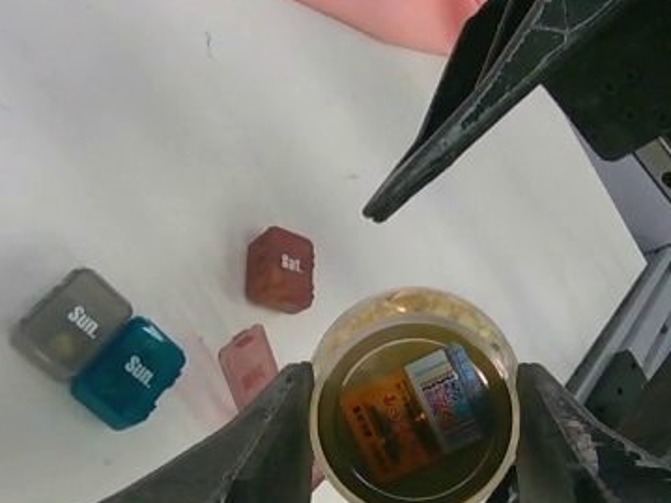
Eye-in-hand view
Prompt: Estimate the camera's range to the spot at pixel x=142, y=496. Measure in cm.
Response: About 8.3 cm from the camera.

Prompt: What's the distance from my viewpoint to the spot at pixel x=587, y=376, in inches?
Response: I'd say 21.0 in.

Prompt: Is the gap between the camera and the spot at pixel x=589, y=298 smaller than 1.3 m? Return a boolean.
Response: true

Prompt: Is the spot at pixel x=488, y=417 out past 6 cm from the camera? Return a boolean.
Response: true

